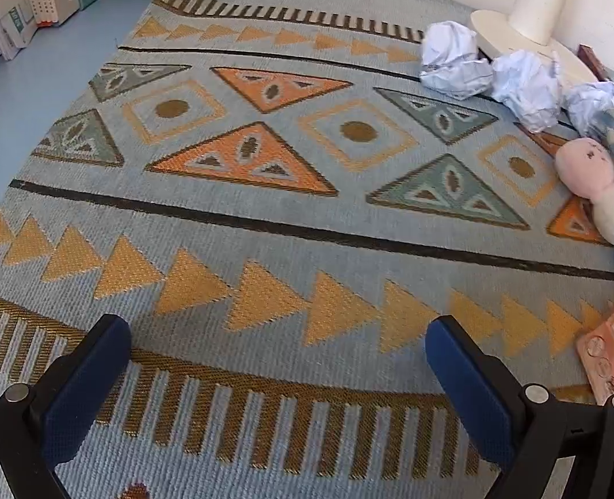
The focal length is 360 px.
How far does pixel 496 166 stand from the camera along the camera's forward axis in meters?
0.170

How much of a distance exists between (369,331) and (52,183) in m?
0.155

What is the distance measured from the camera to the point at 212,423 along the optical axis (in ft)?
0.327

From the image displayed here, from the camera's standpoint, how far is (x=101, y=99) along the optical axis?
6.61 inches

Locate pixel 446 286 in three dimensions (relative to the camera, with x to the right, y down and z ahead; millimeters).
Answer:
(55, 15, 132)

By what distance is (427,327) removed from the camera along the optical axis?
0.123 meters

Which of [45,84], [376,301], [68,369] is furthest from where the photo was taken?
[45,84]

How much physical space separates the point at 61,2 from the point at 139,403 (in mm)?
343

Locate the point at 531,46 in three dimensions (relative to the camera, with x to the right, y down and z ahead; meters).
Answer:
(0.216, -0.179, 0.240)

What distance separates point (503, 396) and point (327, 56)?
211mm

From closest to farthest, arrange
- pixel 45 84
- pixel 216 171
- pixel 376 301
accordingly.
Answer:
pixel 376 301 < pixel 216 171 < pixel 45 84

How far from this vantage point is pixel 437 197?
15.4cm

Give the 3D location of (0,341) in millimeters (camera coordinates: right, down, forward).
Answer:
(-118, 40, 97)

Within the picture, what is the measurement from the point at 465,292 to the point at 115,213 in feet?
0.483

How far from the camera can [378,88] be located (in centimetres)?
19.2

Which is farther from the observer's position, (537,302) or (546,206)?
(546,206)

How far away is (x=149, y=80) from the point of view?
0.179 metres

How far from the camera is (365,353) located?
11.7cm

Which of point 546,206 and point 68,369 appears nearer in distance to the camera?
point 68,369

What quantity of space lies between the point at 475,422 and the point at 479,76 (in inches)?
7.36

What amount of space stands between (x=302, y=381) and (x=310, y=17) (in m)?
0.256

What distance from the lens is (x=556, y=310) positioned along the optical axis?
0.428 ft
